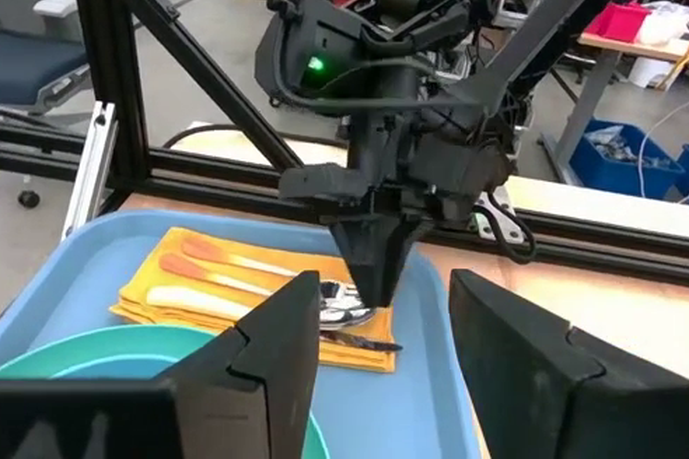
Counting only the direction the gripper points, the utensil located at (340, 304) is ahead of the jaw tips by 24.9 centimetres.
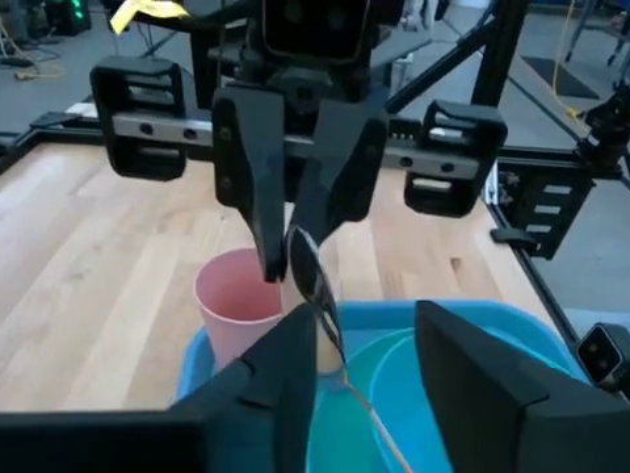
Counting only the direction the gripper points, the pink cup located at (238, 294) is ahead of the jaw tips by 21.3 centimetres.
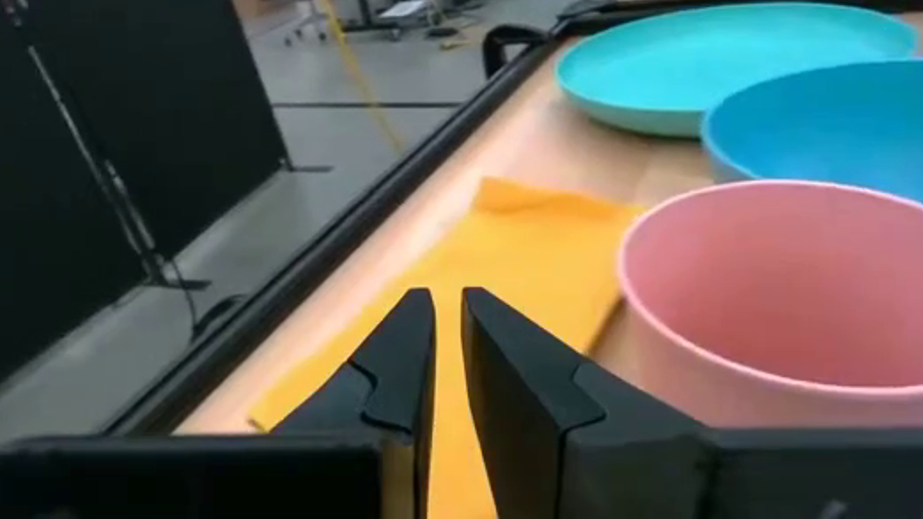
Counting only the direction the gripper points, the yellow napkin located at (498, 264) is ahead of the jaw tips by 19.0 centimetres.
